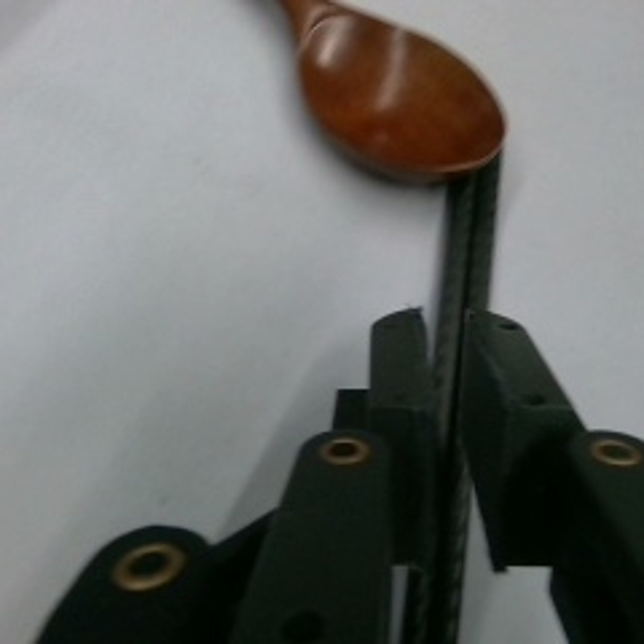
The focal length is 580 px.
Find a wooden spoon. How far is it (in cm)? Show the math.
Position in the image: (401, 100)
Edge pixels: (299, 66), (500, 140)
Apparent size = √((500 - 299)² + (140 - 66)²) = 214 px
True size ≈ 5.6 cm
Depth = focal length × true size / apparent size = 580 × 5.6 / 214 = 15.2 cm
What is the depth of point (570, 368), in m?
0.135
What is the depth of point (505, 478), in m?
0.074
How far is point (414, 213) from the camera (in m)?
0.150
